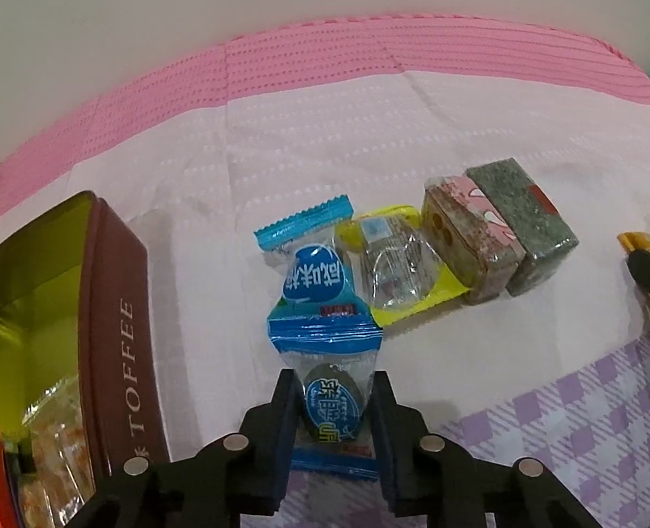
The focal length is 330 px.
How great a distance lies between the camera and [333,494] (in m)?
0.10

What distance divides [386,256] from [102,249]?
0.12 meters

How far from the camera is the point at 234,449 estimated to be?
7.1 cm

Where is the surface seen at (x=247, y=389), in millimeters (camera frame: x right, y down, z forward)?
(-32, 51, 126)

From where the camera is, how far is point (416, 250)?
0.418ft

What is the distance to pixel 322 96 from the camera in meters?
0.22

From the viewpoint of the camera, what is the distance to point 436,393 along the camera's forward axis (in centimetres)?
11.9

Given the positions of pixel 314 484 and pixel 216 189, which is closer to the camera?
pixel 314 484

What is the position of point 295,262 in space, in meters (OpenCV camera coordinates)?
(-0.011, -0.001, 0.126)

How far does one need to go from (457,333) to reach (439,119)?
14.5 centimetres

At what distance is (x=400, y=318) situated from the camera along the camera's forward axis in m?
0.12

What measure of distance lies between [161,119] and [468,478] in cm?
29.6

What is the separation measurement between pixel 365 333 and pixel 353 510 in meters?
0.07

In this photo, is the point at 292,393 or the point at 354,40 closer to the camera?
the point at 292,393

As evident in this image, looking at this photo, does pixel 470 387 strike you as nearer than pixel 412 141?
Yes

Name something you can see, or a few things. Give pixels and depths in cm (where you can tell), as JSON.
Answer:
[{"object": "grey speckled block", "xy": [522, 222], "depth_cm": 12.6}, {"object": "clear-and-yellow pack", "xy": [395, 265]}, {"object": "open brown TOFFEE tin", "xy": [126, 327], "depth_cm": 12.2}, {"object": "small blue candy", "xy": [333, 409], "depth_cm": 10.2}, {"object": "table", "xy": [277, 155], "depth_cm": 19.2}, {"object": "pink patterned block", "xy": [471, 238], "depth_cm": 11.7}]

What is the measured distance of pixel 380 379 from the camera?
0.348 feet

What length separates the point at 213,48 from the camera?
0.29 metres
